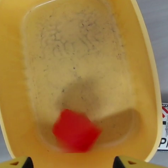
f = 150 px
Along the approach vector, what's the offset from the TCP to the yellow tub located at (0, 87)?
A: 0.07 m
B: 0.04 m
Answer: A: 0.07 m
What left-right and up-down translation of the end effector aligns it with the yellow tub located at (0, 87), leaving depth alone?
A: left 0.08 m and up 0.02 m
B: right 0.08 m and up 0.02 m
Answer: A: left 0.08 m and up 0.02 m
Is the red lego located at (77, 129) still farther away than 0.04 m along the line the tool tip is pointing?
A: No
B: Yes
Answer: B: Yes
